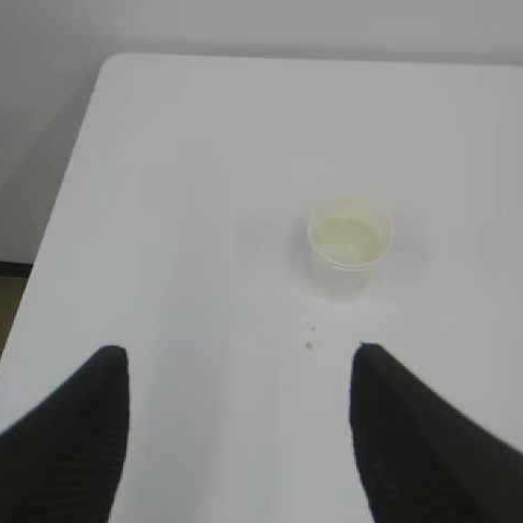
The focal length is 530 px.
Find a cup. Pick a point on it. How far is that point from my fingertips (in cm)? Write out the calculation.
Where the fingertips would meet: pixel (240, 385), depth ~ 12.0 cm
Cup: pixel (350, 229), depth ~ 50.3 cm
Forward = object depth - fingertip depth = 50.3 - 12.0 = 38.3 cm
Right of the fingertips ~ 11.1 cm
Down from the fingertips ~ -4.5 cm
Straight-line distance = sqrt(forward**2 + right**2 + down**2) = sqrt(38.3**2 + 11.1**2 + (-4.5)**2) = 40.1 cm
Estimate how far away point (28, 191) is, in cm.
111.2
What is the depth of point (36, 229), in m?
1.265
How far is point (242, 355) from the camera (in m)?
0.495
